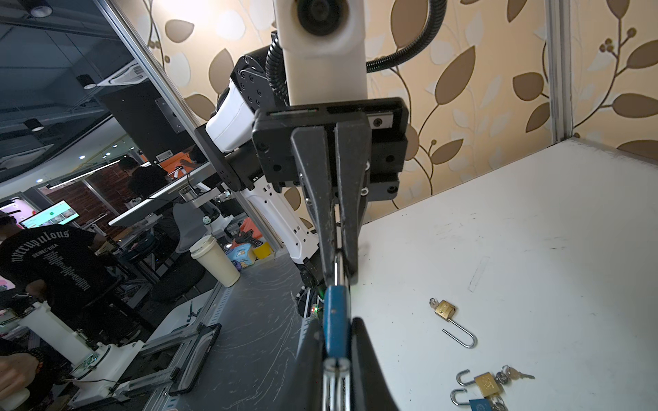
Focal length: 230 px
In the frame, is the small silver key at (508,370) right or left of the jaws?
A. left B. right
B
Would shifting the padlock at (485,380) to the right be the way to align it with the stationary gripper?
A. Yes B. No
B
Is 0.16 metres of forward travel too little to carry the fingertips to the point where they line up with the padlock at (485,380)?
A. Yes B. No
B
